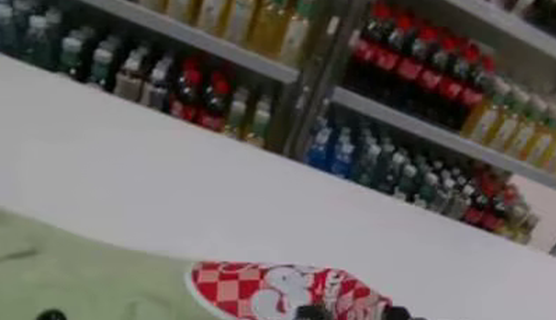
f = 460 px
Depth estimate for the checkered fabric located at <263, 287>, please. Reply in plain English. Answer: It's 35.1 centimetres away.
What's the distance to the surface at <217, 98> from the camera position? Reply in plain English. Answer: 127.9 centimetres, roughly.
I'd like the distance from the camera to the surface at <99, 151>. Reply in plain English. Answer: Somewhere near 44.3 centimetres.
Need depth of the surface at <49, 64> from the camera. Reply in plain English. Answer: The camera is 124.2 centimetres from the surface at <49, 64>.
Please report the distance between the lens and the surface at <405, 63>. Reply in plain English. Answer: Maybe 127.7 centimetres.
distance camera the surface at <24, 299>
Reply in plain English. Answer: 27.7 centimetres from the camera.
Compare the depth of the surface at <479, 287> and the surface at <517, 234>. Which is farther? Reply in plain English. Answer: the surface at <517, 234>
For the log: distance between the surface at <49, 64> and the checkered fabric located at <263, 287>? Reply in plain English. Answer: Roughly 110.2 centimetres in a straight line.
